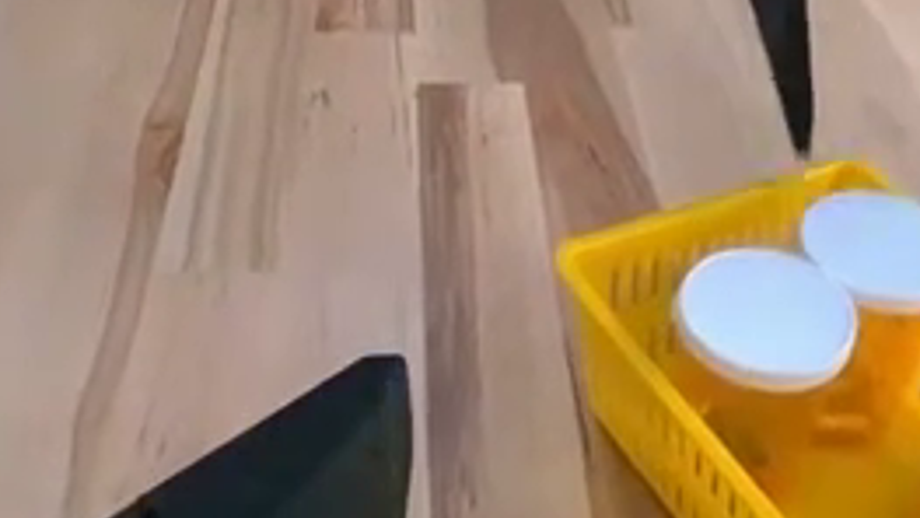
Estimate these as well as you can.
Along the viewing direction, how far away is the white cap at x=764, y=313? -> I'd estimate 28.2 cm.
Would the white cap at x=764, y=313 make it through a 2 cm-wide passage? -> No.
